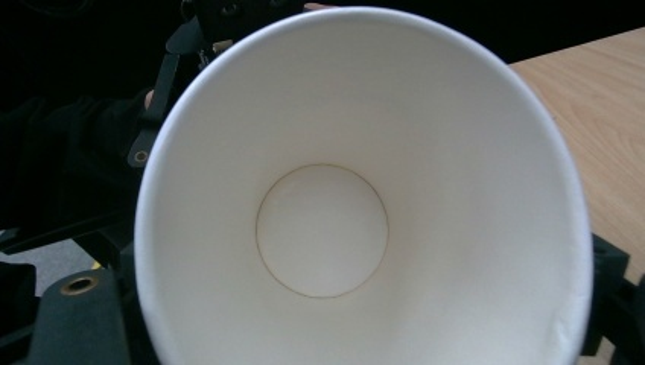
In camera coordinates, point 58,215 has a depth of 35.9 centimetres.
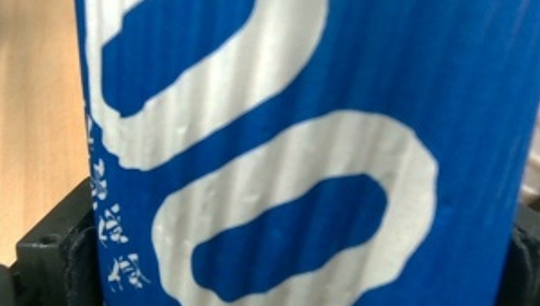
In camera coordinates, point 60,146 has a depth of 22.7 centimetres.
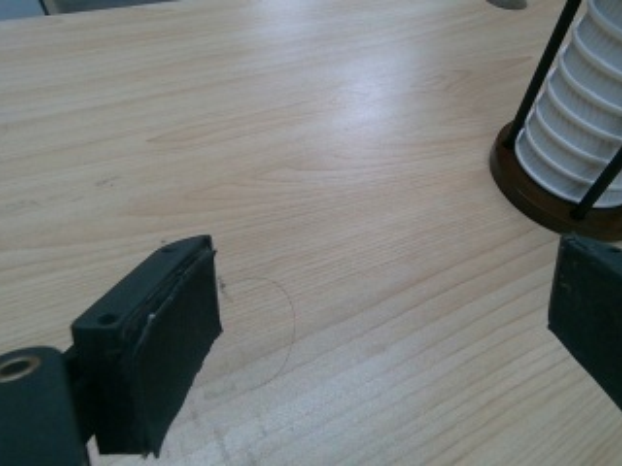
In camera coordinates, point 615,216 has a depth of 23.4 centimetres.
